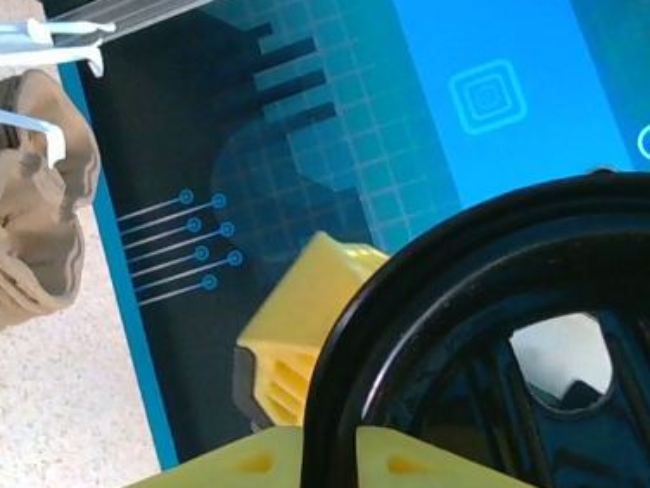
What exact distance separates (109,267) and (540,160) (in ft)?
1.687

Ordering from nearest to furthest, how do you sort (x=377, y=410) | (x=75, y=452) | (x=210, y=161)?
(x=377, y=410), (x=75, y=452), (x=210, y=161)

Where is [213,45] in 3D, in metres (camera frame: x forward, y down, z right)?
(0.841, -0.251, -0.142)

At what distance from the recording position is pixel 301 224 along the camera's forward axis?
31.86 inches

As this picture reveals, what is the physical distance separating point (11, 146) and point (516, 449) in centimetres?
47.7

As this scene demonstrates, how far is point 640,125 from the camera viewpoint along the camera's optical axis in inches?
29.03

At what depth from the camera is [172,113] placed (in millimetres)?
847

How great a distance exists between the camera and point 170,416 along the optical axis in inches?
32.60

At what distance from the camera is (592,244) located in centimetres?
9.4

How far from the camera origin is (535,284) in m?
0.101

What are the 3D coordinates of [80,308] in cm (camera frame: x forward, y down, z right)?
(68.9, 6.6, -25.0)

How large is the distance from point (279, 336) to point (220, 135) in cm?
71.0

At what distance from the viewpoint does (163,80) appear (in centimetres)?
85.1

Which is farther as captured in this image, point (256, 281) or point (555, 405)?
point (256, 281)

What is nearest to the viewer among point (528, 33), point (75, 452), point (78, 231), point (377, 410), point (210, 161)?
point (377, 410)

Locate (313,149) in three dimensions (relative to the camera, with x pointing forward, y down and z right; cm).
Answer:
(81.1, -11.4, -1.4)

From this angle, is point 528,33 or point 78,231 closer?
point 78,231

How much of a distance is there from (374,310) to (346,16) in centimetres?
77.2

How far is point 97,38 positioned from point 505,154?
498mm

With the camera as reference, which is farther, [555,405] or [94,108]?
[94,108]

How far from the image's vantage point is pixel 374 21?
0.803m

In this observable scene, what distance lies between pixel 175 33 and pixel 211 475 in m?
0.849

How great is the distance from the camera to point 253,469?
0.261 feet
